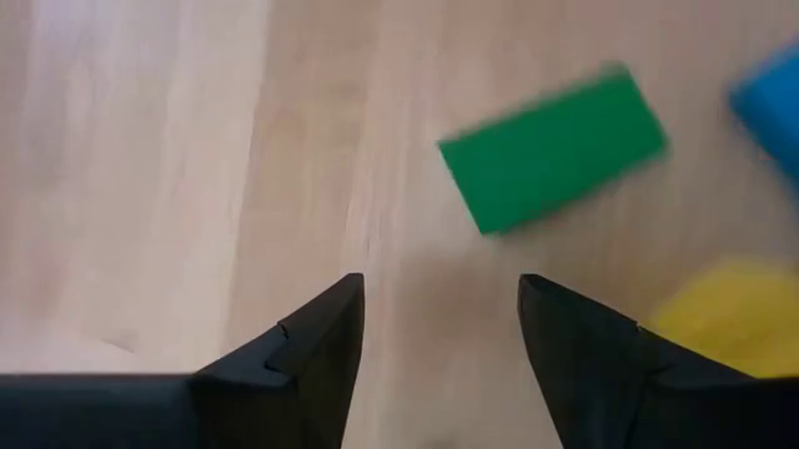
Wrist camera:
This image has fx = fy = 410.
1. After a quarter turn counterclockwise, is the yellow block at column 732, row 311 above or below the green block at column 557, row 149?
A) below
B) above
B) above
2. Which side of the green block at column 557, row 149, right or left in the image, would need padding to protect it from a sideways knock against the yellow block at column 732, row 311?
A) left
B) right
B) right
